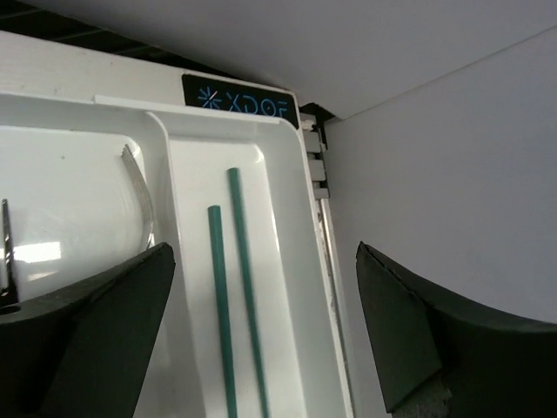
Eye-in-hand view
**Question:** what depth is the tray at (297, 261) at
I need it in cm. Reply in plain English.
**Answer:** The tray at (297, 261) lies at roughly 26 centimeters from the camera.

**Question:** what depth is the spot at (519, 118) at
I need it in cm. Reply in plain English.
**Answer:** The spot at (519, 118) lies at roughly 24 centimeters from the camera.

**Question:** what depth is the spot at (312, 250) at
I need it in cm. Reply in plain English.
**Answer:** The spot at (312, 250) lies at roughly 24 centimeters from the camera.

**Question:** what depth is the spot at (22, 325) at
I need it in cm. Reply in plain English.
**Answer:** The spot at (22, 325) lies at roughly 6 centimeters from the camera.

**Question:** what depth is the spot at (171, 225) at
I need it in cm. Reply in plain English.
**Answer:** The spot at (171, 225) lies at roughly 18 centimeters from the camera.

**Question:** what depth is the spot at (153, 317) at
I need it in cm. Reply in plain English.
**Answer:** The spot at (153, 317) lies at roughly 13 centimeters from the camera.

